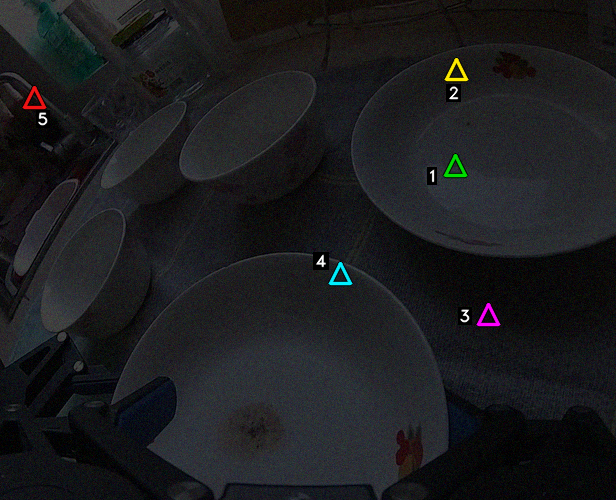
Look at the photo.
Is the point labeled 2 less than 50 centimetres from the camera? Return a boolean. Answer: True
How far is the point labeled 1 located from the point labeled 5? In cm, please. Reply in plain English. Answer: Approximately 79.9 centimetres.
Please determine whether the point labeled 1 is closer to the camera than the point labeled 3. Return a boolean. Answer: False
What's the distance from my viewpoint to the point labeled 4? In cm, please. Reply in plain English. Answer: Approximately 14.9 centimetres.
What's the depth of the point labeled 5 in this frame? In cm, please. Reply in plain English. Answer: Somewhere near 58.3 centimetres.
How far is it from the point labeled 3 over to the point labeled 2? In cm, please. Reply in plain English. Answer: Estimated: 17.5 centimetres.
